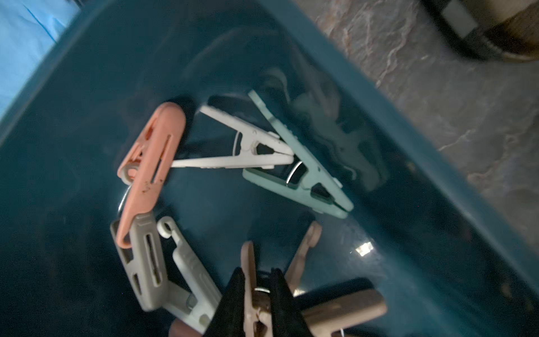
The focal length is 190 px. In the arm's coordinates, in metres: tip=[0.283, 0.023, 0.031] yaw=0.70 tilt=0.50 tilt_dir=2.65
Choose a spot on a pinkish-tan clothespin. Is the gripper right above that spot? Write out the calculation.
Pinkish-tan clothespin: pixel (249, 262)
Going straight down, the gripper lands at: (266, 259)
Offset right in the image ≈ -0.009 m
Offset up in the image ≈ 0.001 m
Image right, in the arm's axes = (cos(yaw), sin(yaw)) = (cos(0.70), sin(0.70)) = (0.765, 0.644)
Image up, in the arm's axes = (-sin(yaw), cos(yaw)) = (-0.644, 0.765)
Move = offset right · image right + offset up · image up = -0.009 · (0.765, 0.644) + 0.001 · (-0.644, 0.765) = (-0.008, -0.005) m
Goal = tip + move = (0.283, 0.023) + (-0.008, -0.005) = (0.275, 0.018) m
Length of the move = √((-0.008)² + (-0.005)²) = 0.009 m
Lined up (within 0.02 m)? 0.009 < 0.02, so yes
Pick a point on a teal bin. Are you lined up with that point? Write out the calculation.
Teal bin: pixel (87, 87)
Going straight down, the gripper lands at: (266, 259)
Offset right in the image ≈ -0.060 m
Offset up in the image ≈ 0.079 m
Image right, in the arm's axes = (cos(yaw), sin(yaw)) = (cos(0.70), sin(0.70)) = (0.765, 0.644)
Image up, in the arm's axes = (-sin(yaw), cos(yaw)) = (-0.644, 0.765)
Move = offset right · image right + offset up · image up = -0.060 · (0.765, 0.644) + 0.079 · (-0.644, 0.765) = (-0.097, 0.022) m
Goal = tip + move = (0.283, 0.023) + (-0.097, 0.022) = (0.186, 0.045) m
Length of the move = √((-0.097)² + 0.022²) = 0.099 m
Lined up (within 0.02 m)? 0.099 ≥ 0.02, so no
